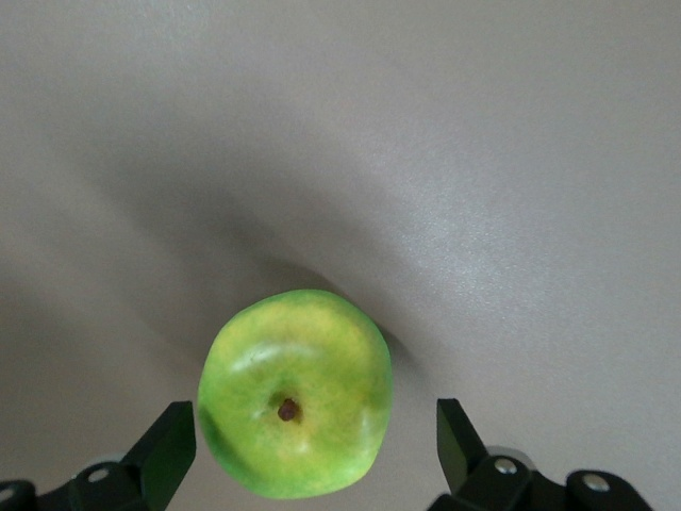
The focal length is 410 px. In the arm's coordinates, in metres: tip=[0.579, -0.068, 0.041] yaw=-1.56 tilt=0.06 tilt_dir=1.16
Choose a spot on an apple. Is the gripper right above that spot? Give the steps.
Apple: pixel (295, 392)
Spot straight below the gripper: (316, 407)
Error right in the image ≈ -0.005 m
Error up in the image ≈ 0.014 m
Image right, in the arm's axes = (cos(yaw), sin(yaw)) = (cos(-1.56), sin(-1.56)) = (0.011, -1.000)
Image up, in the arm's axes = (-sin(yaw), cos(yaw)) = (1.000, 0.011)
Move = error right × image right + error up × image up = -0.005 × (0.011, -1.000) + 0.014 × (1.000, 0.011) = (0.014, 0.005) m
New position = tip + move = (0.579, -0.068) + (0.014, 0.005) = (0.593, -0.063) m
Distance to move = √(0.014² + 0.005²) = 0.015 m
Lined up (within 0.02 m)? 0.015 < 0.02, so yes
